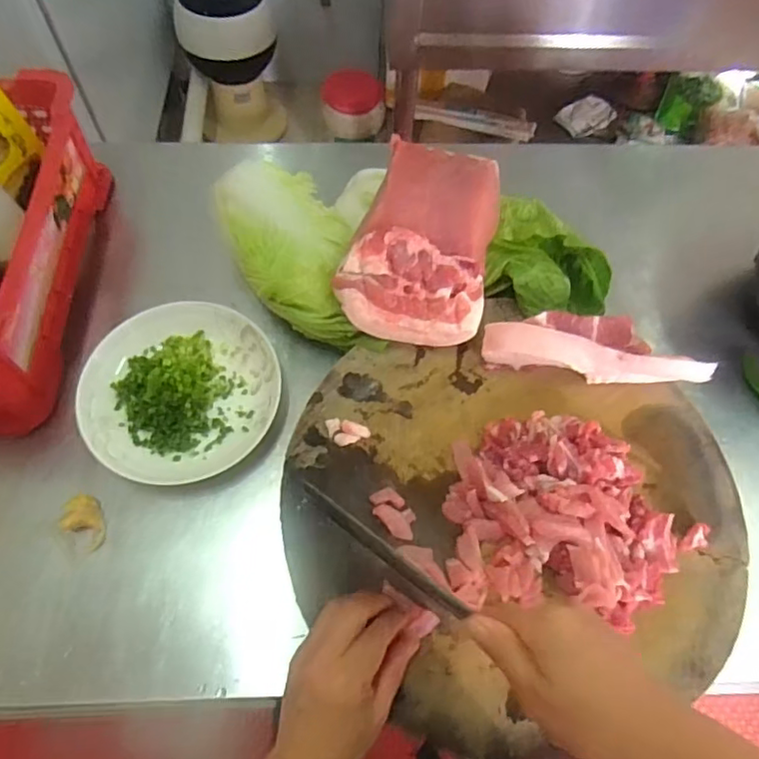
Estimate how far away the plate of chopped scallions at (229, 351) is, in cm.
54.6
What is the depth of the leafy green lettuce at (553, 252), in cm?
56.0
